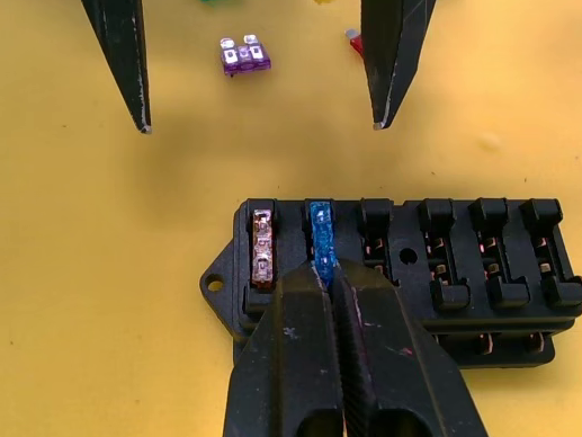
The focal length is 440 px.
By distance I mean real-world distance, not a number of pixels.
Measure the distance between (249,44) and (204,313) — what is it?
11.0 centimetres

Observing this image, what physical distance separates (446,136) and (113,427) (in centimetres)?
15.0

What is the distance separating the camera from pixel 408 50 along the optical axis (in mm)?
131

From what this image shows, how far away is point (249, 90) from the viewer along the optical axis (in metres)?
0.18

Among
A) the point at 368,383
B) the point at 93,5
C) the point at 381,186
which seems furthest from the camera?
the point at 381,186

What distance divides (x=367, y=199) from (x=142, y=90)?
70 millimetres

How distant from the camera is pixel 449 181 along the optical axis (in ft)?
0.53

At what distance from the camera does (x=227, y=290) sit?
130mm

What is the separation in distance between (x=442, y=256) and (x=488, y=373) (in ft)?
0.14

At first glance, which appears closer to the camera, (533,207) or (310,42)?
(533,207)

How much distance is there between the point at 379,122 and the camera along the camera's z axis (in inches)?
5.65

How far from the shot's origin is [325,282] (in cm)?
10.0

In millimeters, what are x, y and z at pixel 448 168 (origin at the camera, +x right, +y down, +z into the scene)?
(58, -18, 164)

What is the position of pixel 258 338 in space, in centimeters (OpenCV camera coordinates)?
(-0.5, 2.0, 7.1)

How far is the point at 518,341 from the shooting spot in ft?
0.41

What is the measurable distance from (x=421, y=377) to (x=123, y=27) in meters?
0.11

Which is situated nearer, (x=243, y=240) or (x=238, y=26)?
(x=243, y=240)

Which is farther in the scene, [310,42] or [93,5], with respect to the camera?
[310,42]

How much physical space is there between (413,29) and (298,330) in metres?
0.10

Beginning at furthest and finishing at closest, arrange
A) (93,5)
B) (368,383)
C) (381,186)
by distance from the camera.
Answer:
(381,186), (93,5), (368,383)

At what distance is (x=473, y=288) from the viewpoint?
0.381 ft

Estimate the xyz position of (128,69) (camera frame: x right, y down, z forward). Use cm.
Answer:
(-4.4, -4.1, 12.0)

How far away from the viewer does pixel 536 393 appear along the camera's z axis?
0.428ft
